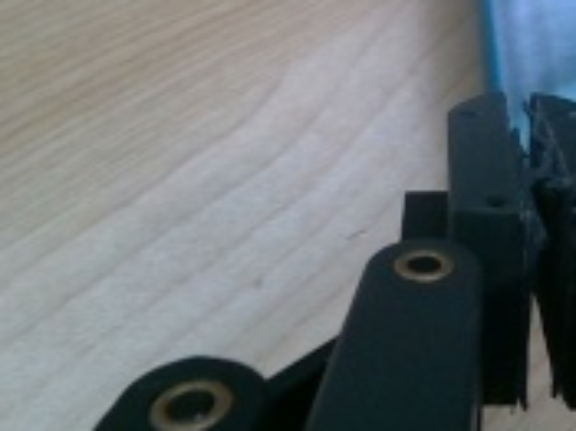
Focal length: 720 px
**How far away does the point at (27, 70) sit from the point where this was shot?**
about 14.9 centimeters

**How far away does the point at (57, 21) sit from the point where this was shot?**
about 15.2 centimeters

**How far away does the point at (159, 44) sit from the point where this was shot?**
about 15.1 centimeters

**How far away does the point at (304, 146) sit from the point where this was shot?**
about 14.4 centimeters

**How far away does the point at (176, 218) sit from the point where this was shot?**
about 14.0 centimeters

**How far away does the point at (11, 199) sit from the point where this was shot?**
about 14.1 centimeters

